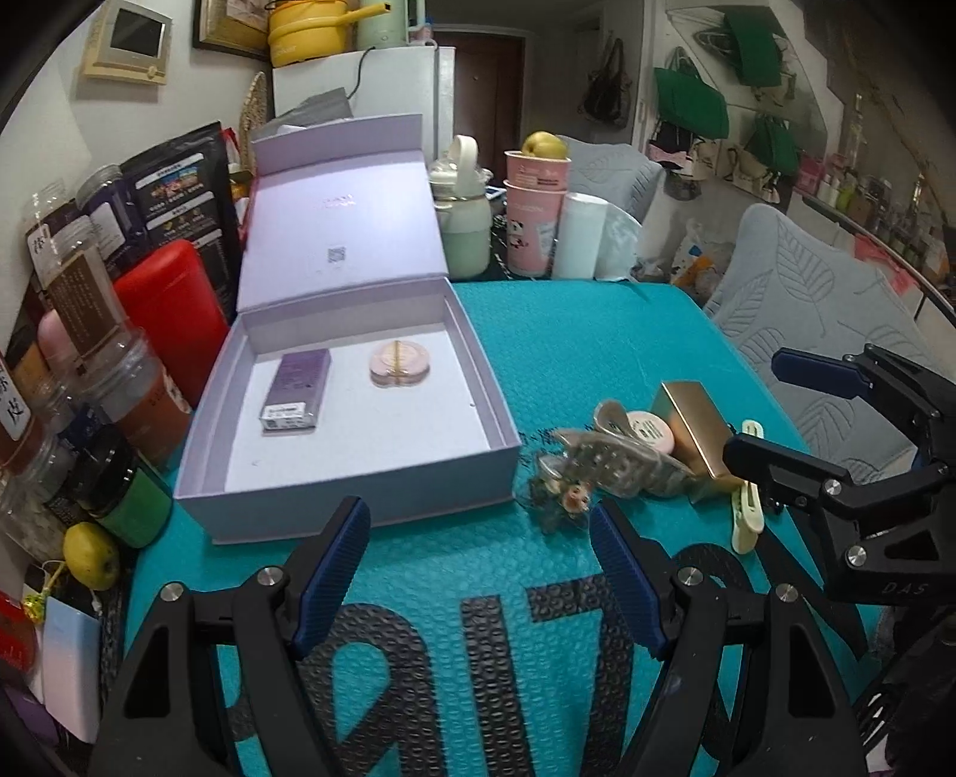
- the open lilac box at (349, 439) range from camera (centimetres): 27.5
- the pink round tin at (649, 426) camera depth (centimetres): 26.5
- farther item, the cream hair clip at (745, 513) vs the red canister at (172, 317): red canister
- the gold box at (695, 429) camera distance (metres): 0.244
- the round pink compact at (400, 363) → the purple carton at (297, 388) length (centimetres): 9.4
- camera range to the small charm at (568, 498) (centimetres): 21.3
